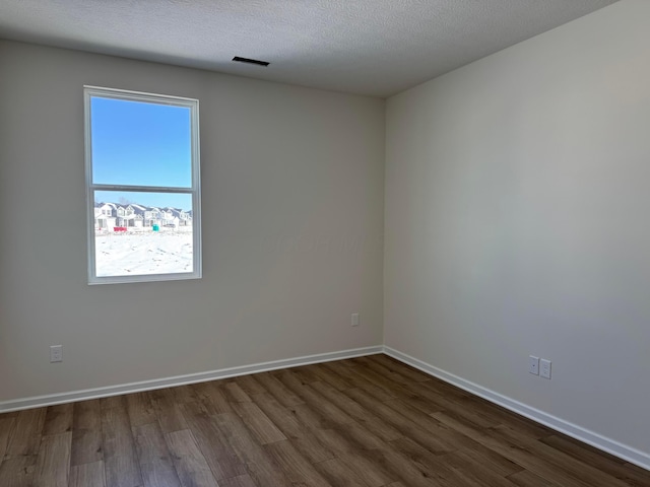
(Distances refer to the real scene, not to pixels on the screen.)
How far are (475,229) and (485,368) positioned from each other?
109 cm

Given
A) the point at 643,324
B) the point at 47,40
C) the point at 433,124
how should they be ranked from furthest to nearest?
1. the point at 433,124
2. the point at 47,40
3. the point at 643,324

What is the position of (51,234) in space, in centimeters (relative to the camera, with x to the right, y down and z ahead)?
(-199, -6, 316)

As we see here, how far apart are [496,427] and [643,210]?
63.1 inches

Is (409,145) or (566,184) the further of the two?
(409,145)

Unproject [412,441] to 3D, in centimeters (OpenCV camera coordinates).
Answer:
(54, 123, 269)

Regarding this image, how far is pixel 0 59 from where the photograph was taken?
2992 mm

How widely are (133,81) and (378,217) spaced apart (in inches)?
99.5

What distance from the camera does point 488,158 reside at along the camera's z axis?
3334 mm

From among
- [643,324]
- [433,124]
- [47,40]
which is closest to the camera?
[643,324]

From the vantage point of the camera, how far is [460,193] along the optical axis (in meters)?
3.59

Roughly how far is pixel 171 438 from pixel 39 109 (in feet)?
8.10

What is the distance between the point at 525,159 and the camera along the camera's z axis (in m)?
3.04

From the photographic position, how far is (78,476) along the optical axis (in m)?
2.31

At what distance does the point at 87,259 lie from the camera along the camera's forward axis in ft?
10.7

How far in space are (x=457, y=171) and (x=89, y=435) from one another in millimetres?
3276

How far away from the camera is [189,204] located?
12.0 ft

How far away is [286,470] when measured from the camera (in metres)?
2.37

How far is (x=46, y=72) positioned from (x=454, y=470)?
3.74m

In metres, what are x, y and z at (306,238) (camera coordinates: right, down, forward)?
(-0.18, -0.04, 4.12)

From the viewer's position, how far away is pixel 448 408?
3.18m

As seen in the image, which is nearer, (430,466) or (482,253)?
(430,466)
